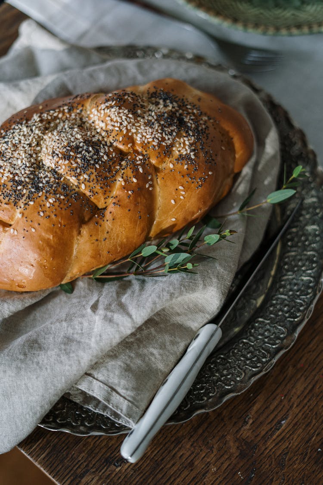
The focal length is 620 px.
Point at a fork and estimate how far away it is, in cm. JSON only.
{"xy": [250, 57], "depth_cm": 62.4}
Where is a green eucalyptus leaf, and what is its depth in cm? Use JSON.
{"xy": [280, 195], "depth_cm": 45.5}
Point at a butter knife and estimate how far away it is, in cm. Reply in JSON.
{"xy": [184, 372], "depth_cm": 41.7}
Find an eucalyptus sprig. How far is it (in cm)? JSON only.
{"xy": [183, 244], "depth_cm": 45.6}
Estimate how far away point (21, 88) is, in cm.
52.3
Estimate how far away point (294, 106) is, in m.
0.601
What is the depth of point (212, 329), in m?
0.436
